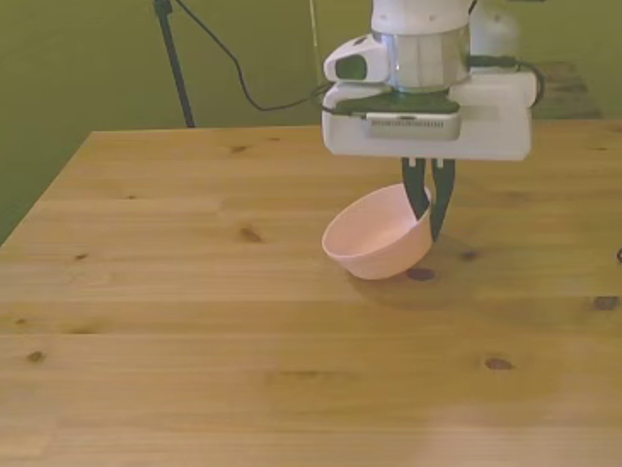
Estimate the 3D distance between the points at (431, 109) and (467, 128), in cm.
3.7
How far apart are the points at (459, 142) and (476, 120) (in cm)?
2.7
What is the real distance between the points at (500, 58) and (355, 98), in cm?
13.7
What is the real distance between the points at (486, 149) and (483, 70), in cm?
7.1
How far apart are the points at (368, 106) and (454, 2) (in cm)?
12.7
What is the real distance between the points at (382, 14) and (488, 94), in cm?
11.6
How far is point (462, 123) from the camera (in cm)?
61.2
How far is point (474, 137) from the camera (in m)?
0.615
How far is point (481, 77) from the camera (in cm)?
59.2
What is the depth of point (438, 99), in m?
0.611
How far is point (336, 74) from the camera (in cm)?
60.7
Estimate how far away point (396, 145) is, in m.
0.638
